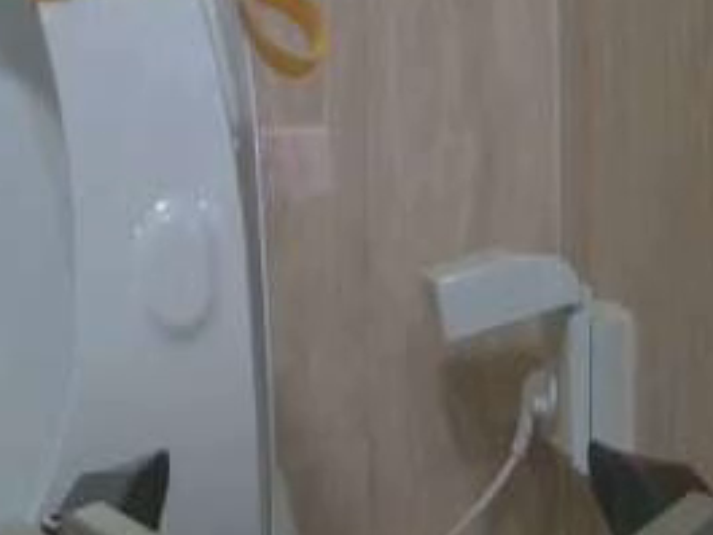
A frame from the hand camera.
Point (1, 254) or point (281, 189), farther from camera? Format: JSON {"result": "point (281, 189)"}
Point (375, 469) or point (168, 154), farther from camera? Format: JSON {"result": "point (375, 469)"}
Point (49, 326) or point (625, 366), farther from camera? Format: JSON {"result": "point (625, 366)"}
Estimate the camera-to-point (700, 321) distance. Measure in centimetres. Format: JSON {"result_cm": 62.6}
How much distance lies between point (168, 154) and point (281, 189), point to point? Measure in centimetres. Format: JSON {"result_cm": 36.6}
